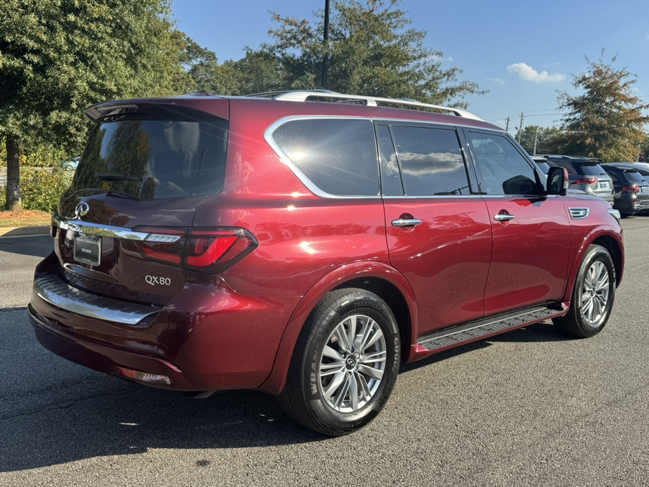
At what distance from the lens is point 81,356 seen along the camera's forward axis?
3.17 metres

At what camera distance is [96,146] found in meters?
3.72

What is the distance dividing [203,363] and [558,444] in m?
2.02

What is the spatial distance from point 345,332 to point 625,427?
5.89ft

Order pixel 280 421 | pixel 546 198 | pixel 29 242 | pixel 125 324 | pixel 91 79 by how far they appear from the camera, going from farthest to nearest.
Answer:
pixel 91 79 → pixel 29 242 → pixel 546 198 → pixel 280 421 → pixel 125 324

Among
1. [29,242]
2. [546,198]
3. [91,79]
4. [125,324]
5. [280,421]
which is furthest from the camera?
[91,79]

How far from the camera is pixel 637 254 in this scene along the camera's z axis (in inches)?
432

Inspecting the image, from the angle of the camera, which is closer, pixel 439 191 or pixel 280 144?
pixel 280 144

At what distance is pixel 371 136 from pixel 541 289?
2103 millimetres

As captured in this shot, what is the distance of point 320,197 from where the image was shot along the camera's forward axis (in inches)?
133

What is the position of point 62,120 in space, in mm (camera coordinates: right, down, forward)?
(-5734, -2701, 13219)

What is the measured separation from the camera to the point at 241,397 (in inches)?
157

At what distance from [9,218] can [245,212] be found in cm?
1306

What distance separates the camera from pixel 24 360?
14.6 ft

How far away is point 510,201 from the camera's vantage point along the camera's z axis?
4.61 meters

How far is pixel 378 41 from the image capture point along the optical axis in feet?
73.6

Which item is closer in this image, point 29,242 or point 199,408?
point 199,408

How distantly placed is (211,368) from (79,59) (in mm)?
12343

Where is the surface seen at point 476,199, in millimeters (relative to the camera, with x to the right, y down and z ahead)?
(1098, -319, 4348)

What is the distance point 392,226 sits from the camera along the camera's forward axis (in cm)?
364

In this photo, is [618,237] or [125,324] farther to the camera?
[618,237]

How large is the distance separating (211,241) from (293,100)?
1.09m

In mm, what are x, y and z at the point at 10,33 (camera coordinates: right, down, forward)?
(-6439, -4304, 12383)
